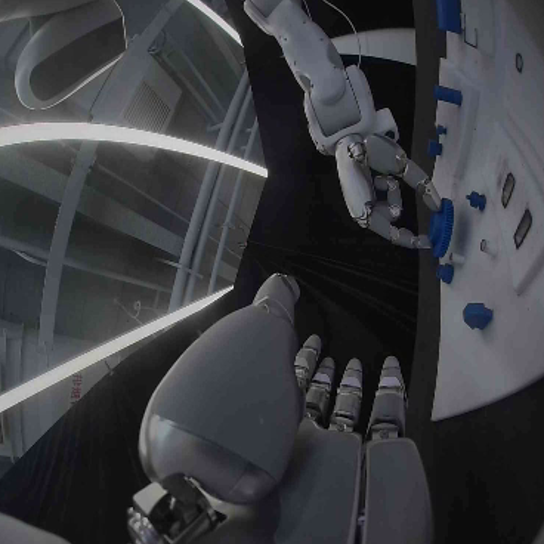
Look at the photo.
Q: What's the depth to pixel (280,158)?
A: I'd estimate 1593 mm.
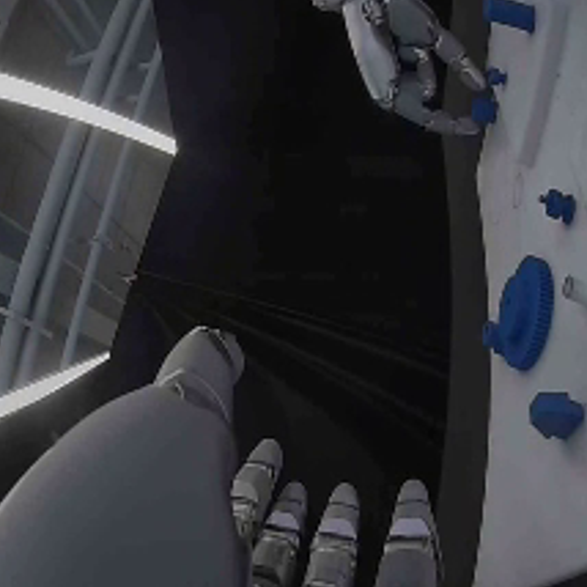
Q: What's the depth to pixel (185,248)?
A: I'd estimate 1531 mm.
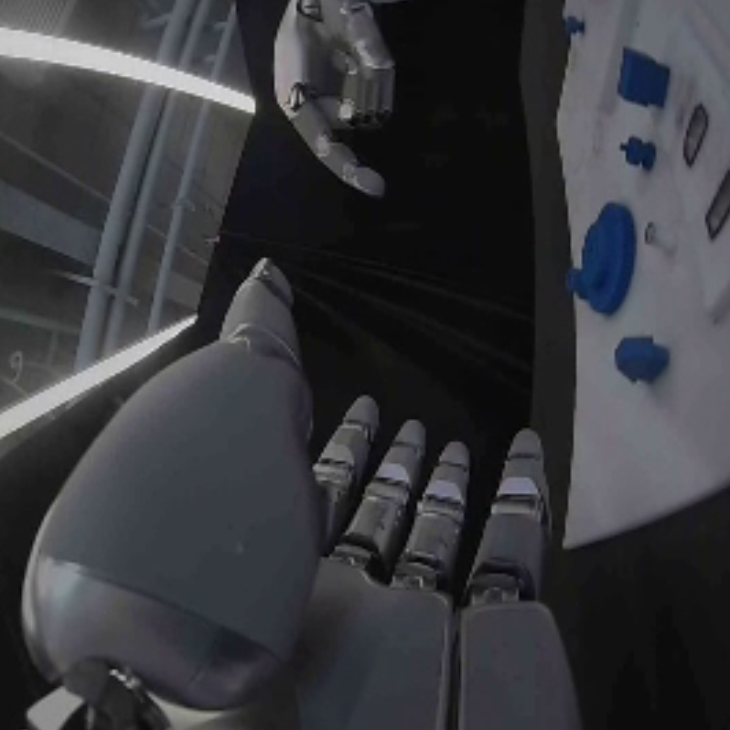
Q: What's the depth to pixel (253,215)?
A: I'd estimate 1458 mm.
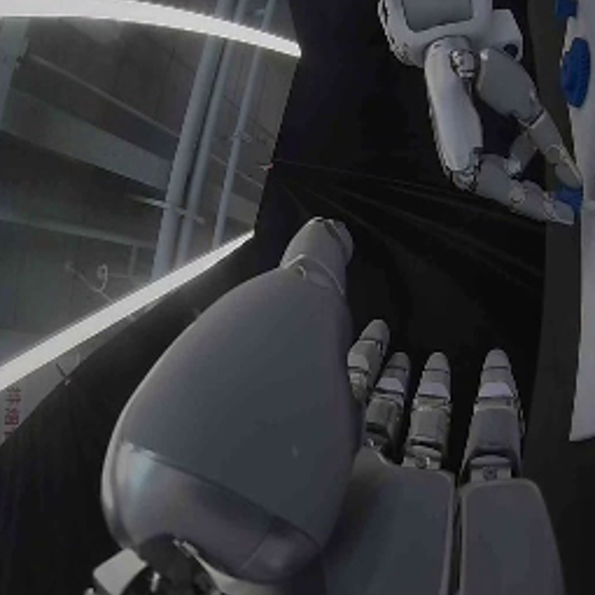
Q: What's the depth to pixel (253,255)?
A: I'd estimate 1503 mm.
